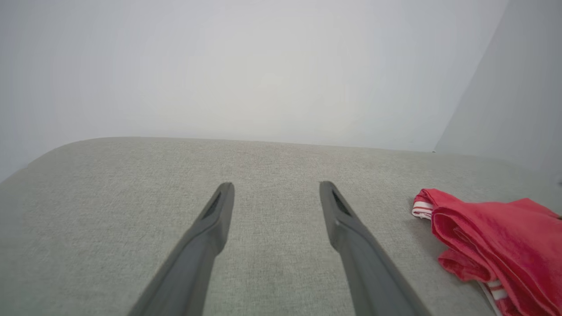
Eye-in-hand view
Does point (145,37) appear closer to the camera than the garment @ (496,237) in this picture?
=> no
